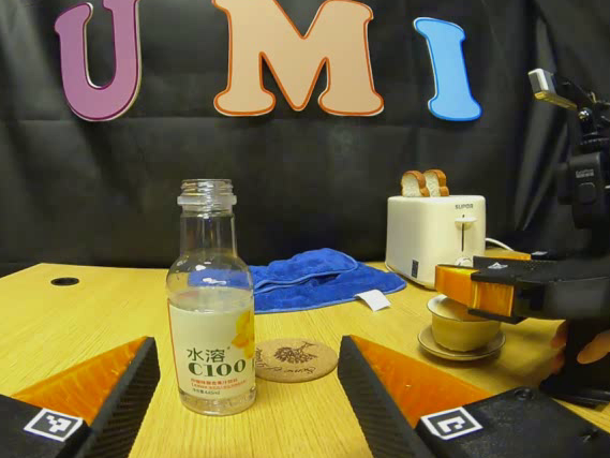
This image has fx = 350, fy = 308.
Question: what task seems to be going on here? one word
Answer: grasping

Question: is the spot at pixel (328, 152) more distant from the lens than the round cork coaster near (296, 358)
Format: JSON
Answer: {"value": true}

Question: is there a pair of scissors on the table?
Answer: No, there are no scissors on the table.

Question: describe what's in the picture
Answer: A gripper's orange-lined jaws are open around an uncapped drink bottle on a wooden table, with a blue cloth, a round coaster, a toaster with bread and a second gripper at a cup and saucer behind, and big colored letters on a black backdrop.

